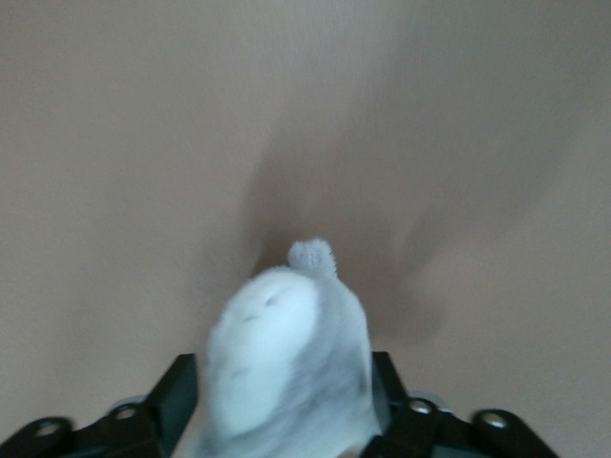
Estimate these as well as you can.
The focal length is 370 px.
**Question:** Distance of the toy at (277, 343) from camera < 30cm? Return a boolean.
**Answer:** True

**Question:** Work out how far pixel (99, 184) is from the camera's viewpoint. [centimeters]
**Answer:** 20.8cm

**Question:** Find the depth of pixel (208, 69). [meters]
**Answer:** 0.192m

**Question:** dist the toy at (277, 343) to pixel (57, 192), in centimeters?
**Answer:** 16.5cm

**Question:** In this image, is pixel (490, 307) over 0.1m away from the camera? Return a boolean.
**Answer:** True

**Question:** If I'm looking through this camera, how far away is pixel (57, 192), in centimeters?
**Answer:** 21.0cm

